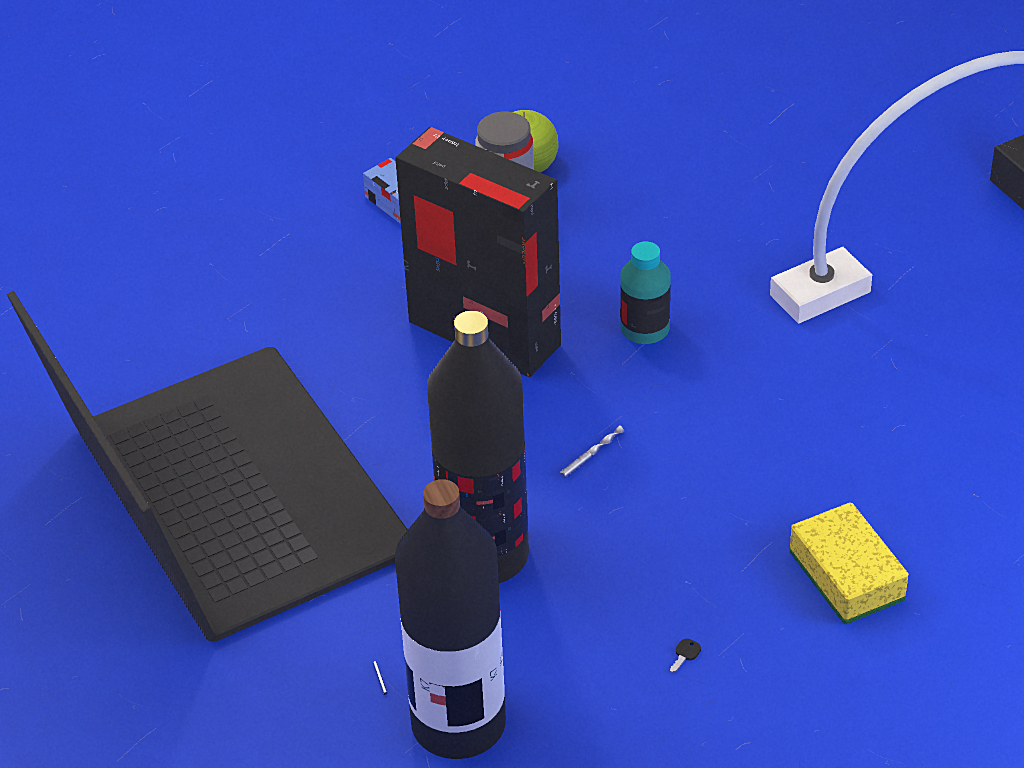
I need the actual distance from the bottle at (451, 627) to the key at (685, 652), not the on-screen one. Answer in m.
0.30

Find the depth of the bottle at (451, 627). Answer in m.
2.07

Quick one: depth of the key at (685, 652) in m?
2.28

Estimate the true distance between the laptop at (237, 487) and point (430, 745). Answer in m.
0.38

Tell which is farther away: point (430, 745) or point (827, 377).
point (827, 377)

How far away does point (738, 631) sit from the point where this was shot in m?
2.30

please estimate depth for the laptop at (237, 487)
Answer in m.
2.44

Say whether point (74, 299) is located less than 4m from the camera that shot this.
Yes.

